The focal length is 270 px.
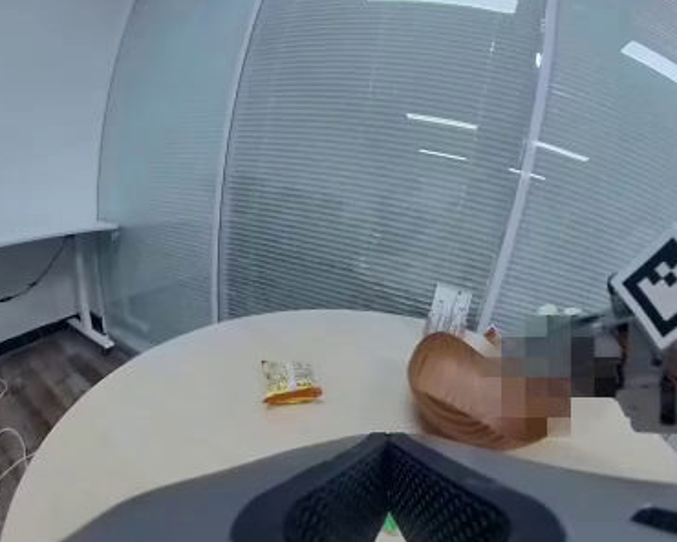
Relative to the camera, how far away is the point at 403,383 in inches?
17.34

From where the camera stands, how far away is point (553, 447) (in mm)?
285

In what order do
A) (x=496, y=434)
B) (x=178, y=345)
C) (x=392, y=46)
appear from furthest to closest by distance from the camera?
(x=392, y=46), (x=178, y=345), (x=496, y=434)

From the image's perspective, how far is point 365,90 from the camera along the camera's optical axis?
33.91 inches

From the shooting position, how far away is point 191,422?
1.000ft

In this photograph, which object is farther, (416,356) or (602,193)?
(602,193)

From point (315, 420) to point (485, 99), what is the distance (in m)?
0.968

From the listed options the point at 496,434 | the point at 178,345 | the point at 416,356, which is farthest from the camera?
the point at 178,345

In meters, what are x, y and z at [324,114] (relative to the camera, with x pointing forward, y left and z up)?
(0.922, 0.059, 0.548)

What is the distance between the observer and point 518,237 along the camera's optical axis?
2.440 ft

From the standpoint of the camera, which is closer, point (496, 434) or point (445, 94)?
point (496, 434)

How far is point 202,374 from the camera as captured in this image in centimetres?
40.5

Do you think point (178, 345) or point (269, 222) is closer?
point (178, 345)

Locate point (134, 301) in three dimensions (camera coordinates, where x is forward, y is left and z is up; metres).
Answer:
(1.458, 1.191, -0.148)

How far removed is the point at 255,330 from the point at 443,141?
76.6cm

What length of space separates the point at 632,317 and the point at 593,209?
0.803 m

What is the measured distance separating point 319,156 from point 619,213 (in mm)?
1017

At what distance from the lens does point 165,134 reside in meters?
1.181

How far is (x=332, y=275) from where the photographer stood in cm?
100.4

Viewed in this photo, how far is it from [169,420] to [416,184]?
2.804ft

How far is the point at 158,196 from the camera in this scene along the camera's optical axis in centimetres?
125.0

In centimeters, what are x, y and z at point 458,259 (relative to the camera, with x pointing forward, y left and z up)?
(83.5, -38.3, 4.4)

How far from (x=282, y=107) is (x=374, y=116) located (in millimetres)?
354
